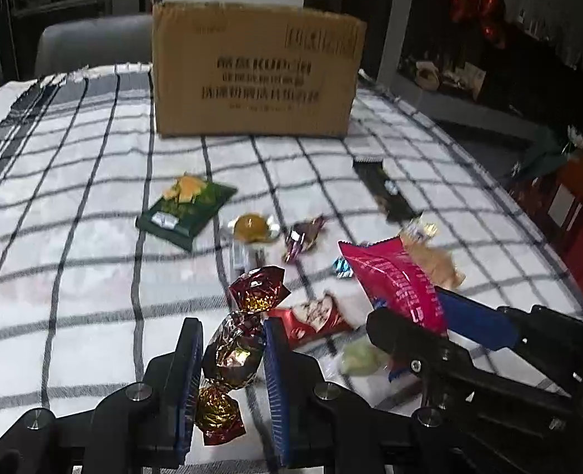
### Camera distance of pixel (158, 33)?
27.8 cm

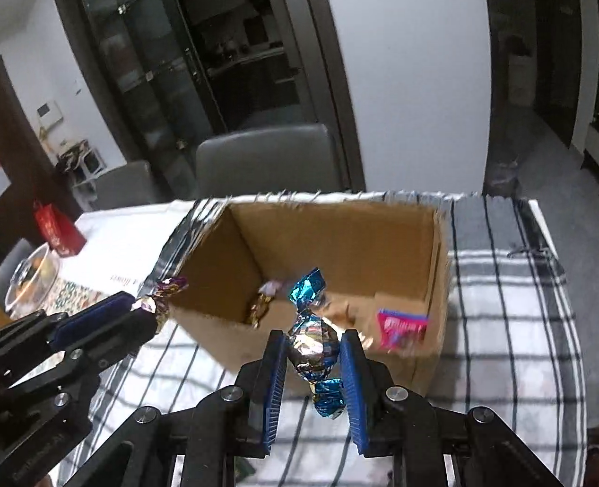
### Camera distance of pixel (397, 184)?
135.4 cm

